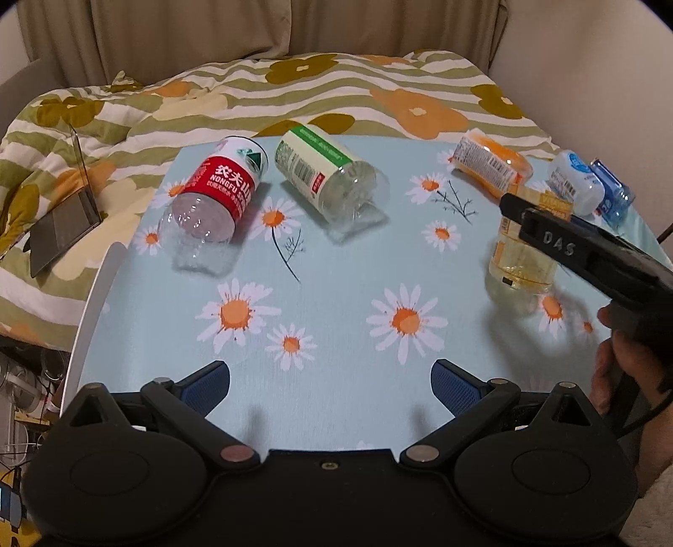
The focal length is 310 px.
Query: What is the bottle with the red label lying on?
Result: It is lying on the light blue surface with a daisy pattern.
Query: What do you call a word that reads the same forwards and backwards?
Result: A palindrome
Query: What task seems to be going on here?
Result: Someone seems to be using hand-held grippers to pick up or sort plastic bottles.
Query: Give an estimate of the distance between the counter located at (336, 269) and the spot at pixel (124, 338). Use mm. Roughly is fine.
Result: 185 mm.
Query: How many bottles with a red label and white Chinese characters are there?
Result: Just one
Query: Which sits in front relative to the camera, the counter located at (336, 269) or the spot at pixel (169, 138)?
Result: The counter located at (336, 269).
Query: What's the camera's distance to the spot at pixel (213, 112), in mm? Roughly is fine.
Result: 751 mm.
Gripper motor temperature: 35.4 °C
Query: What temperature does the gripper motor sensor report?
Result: The gripper motor temperature is 35.4 °C.
